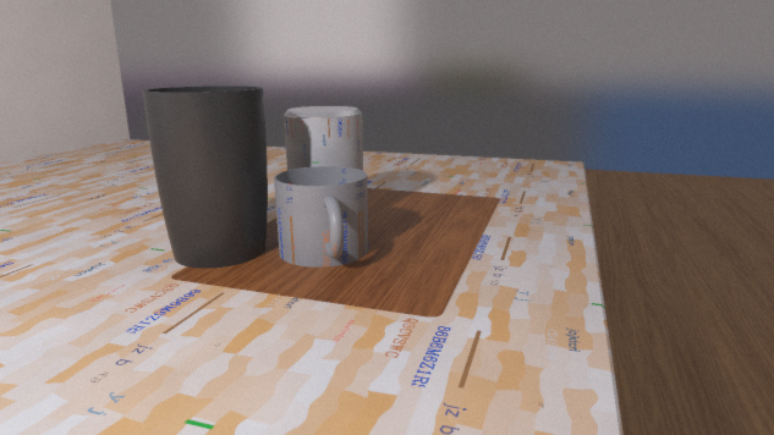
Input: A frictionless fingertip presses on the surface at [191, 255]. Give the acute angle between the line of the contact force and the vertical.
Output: About 83 degrees
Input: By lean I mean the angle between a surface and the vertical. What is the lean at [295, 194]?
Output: About 0 degrees
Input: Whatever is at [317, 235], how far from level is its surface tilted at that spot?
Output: About 90 degrees
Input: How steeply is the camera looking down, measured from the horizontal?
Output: About 17 degrees
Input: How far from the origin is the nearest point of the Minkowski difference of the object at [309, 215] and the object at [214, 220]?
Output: About 0.7 centimeters
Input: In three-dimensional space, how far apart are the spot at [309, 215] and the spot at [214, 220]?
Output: About 7.1 centimeters
